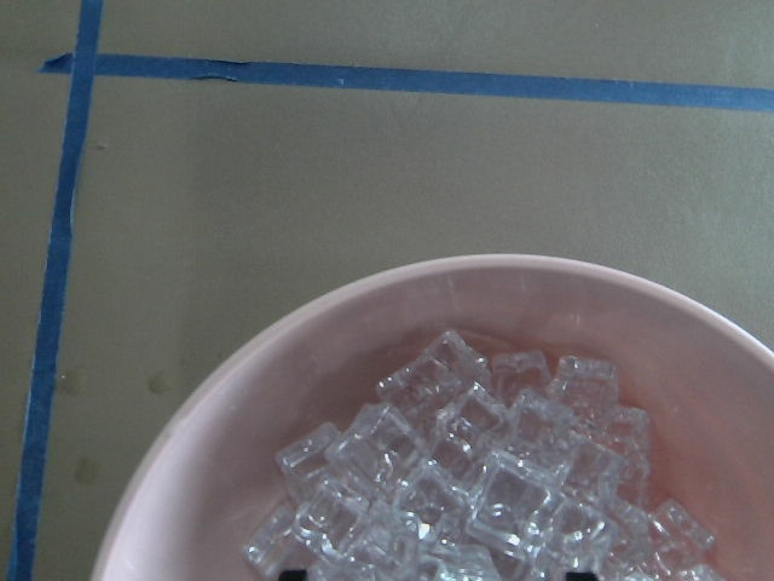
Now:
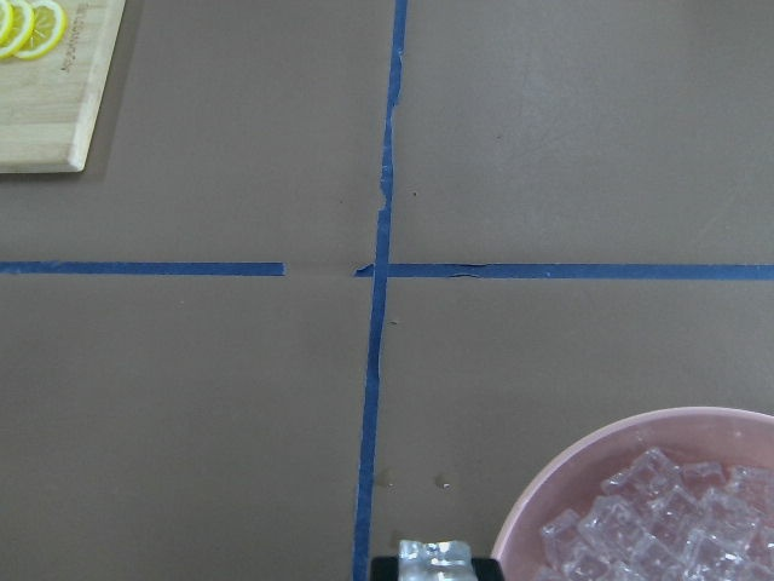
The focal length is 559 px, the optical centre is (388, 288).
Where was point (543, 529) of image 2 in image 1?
[282, 454]
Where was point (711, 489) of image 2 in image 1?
[525, 391]
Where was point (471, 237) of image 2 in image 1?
[229, 19]
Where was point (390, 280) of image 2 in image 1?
[97, 80]
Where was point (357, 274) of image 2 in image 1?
[46, 67]
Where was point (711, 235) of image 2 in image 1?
[574, 36]
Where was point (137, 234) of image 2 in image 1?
out of view
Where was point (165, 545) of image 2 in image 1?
out of view
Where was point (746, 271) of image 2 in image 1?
[615, 91]
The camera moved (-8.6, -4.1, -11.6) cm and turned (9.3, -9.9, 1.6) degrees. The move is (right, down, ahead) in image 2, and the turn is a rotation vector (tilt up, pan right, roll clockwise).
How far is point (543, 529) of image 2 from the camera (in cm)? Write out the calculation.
In image 1: (282, 454)
Lens distortion: small
Corrected for the turn = (282, 454) rotated by (-9.3, 9.9, -1.6) degrees = (383, 557)
Parallax in x = 383 - 543 = -160 px
Pixels from centre = 383 - 388 = -5 px
Depth = (focal length * move right - pixels from centre * move ahead) / parallax = (559 * (-8.6) - (-5) * (-11.6)) / (-160) = (-4807.4 - 58) / (-160) = -4865.4 / (-160) = 30.4 cm
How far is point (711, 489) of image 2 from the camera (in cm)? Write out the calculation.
In image 1: (525, 391)
Lens distortion: small
Corrected for the turn = (525, 391) rotated by (-9.3, 9.9, -1.6) degrees = (647, 493)
Parallax in x = 647 - 711 = -64 px
Pixels from centre = 647 - 388 = 259 px
Depth = (focal length * move right - pixels from centre * move ahead) / parallax = (559 * (-8.6) - 259 * (-11.6)) / (-64) = (-4807.4 - (-3004.4)) / (-64) = -1803 / (-64) = 28.2 cm
